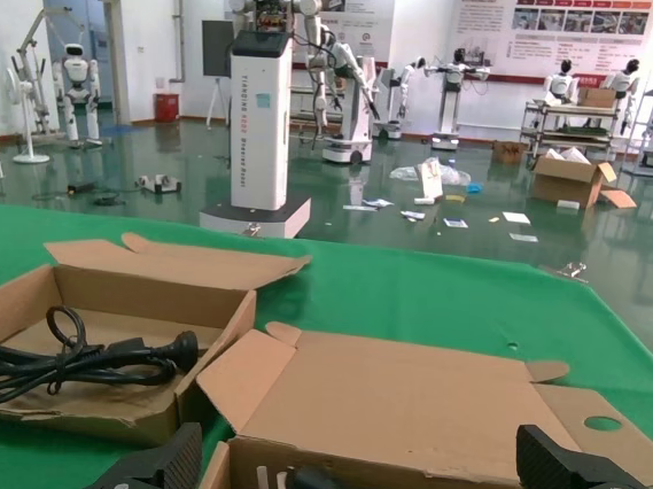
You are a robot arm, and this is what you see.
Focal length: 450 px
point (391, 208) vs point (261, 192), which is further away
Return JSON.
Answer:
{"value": "point (391, 208)"}
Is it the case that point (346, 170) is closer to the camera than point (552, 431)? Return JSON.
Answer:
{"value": false}
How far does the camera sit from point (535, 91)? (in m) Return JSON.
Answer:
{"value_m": 6.44}
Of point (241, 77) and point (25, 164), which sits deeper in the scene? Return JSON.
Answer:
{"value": "point (25, 164)"}
